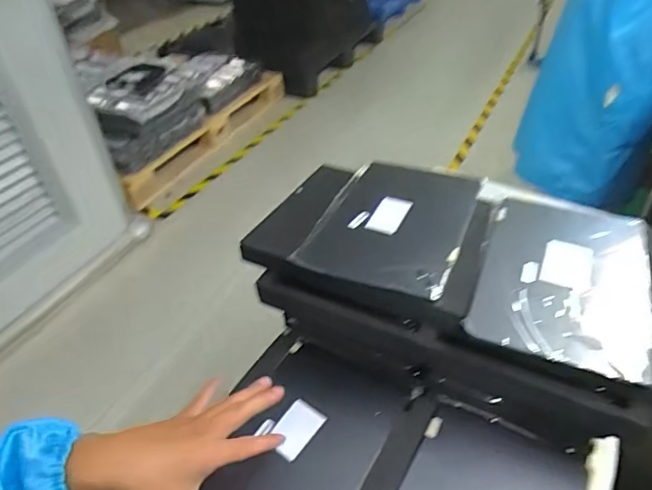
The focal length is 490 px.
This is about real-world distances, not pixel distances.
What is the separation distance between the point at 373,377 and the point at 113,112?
5.004 ft

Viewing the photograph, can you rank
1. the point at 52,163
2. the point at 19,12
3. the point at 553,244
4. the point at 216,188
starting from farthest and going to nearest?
the point at 216,188 > the point at 52,163 > the point at 19,12 > the point at 553,244

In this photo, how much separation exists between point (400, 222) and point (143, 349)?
3.661 ft

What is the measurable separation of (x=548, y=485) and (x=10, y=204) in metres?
1.429

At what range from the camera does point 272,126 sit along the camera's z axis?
2.319 meters

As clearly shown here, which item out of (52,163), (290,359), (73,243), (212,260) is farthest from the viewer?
(212,260)

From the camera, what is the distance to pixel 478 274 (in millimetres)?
526

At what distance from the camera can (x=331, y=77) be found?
2.529m

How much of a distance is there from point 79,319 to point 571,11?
60.54 inches

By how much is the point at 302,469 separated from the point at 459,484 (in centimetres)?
16.4

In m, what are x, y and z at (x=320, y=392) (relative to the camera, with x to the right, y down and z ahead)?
(-0.006, 0.177, 0.586)

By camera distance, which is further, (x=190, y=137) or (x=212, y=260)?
(x=190, y=137)

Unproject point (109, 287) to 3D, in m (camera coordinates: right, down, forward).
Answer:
(-0.697, 0.138, 1.591)

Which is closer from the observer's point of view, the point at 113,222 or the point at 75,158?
the point at 75,158

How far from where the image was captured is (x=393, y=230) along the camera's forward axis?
599mm

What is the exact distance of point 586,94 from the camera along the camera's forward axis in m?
1.032

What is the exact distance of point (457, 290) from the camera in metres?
0.508

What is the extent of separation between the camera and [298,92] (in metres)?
2.568

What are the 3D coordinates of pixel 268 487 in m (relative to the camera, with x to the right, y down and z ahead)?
(-0.060, 0.254, 0.512)

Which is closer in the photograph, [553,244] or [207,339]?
[553,244]

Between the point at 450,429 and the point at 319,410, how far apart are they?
151mm

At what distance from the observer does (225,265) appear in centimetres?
164.4

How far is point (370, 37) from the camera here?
266.3 cm
